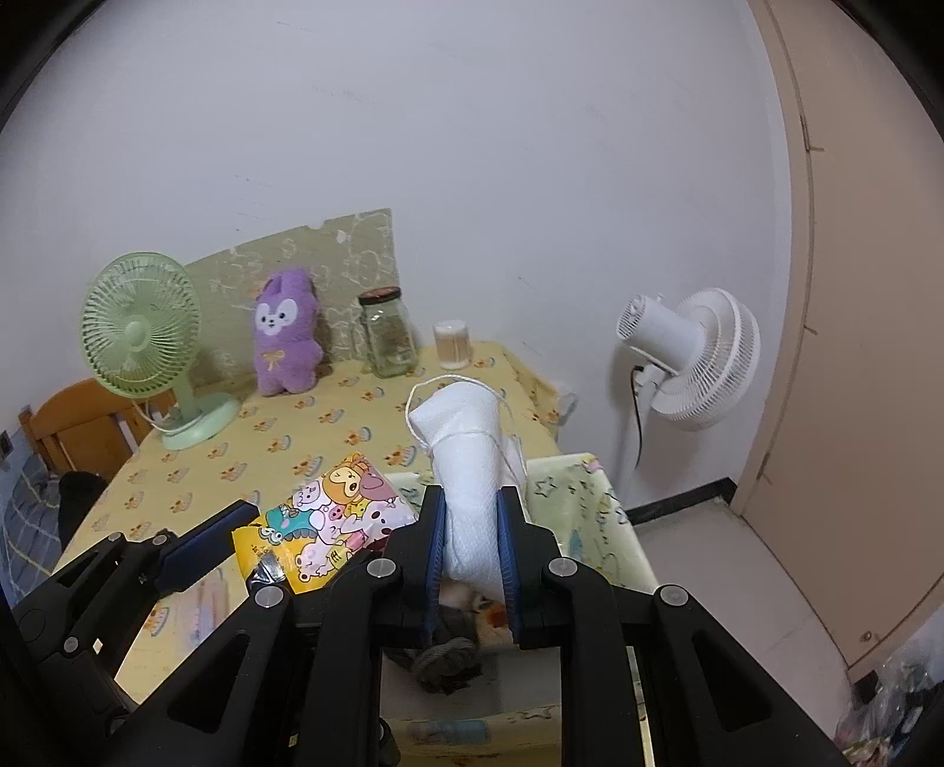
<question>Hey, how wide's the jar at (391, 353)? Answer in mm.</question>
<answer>~73 millimeters.</answer>
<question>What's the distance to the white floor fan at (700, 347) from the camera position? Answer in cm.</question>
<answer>~55.2 centimeters.</answer>
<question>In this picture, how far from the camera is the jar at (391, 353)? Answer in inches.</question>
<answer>~22.7 inches.</answer>
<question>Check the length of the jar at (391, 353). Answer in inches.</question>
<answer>~5.7 inches.</answer>
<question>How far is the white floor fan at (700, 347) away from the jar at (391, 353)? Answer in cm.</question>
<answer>~54.0 centimeters.</answer>
